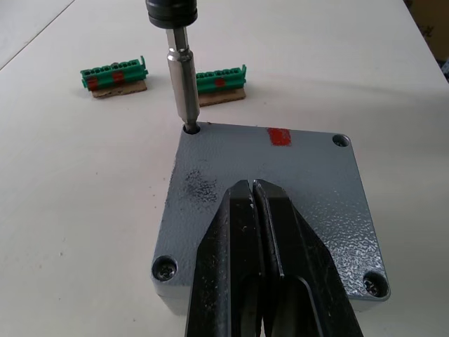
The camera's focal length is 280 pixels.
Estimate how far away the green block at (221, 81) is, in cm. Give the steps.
Real span: about 1.6 cm
Edge pixels: (220, 70), (223, 90)
Apparent span = sqrt((223 - 220)^2 + (90 - 70)^2) = 20 px
Depth = focal length * real span / apparent span = 280 * 1.6 / 20 = 22.4 cm
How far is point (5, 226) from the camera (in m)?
0.150
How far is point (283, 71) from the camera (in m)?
0.249
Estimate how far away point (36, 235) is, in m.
0.148
